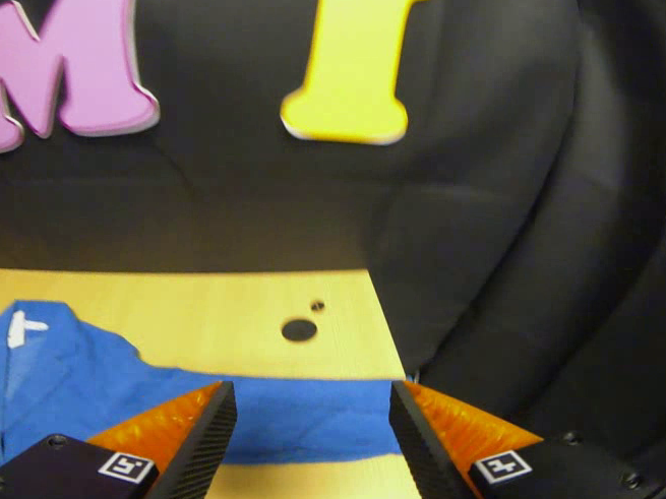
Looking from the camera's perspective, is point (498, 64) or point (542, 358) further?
point (542, 358)

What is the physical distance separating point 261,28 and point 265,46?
2.6 centimetres

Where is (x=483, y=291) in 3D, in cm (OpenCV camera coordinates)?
(32.7, 10.1, 64.6)

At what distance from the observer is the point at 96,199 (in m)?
0.40

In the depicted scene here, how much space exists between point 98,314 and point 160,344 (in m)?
0.15

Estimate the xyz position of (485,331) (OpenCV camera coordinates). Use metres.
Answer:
(0.337, 0.202, 0.639)

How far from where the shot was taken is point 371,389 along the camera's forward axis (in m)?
0.38

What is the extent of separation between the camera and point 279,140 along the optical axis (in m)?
0.39

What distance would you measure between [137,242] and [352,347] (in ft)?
1.32

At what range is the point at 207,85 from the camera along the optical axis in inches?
12.62

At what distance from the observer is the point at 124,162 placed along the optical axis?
1.213ft

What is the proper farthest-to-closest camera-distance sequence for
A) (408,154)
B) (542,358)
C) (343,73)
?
(542,358) → (408,154) → (343,73)

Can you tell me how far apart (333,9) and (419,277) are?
0.53 metres

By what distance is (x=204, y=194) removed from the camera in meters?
0.43

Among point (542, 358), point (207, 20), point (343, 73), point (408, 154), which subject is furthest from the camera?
point (542, 358)

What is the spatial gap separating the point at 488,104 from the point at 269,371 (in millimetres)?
532

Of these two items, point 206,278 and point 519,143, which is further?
point 206,278

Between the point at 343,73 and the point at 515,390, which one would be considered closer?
the point at 343,73

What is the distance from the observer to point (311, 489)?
25.1cm

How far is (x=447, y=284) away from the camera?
634 mm

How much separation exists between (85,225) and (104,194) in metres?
0.09

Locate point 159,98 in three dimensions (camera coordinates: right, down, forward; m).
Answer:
(-0.208, -0.212, 0.315)

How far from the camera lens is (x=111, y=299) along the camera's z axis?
47.0cm
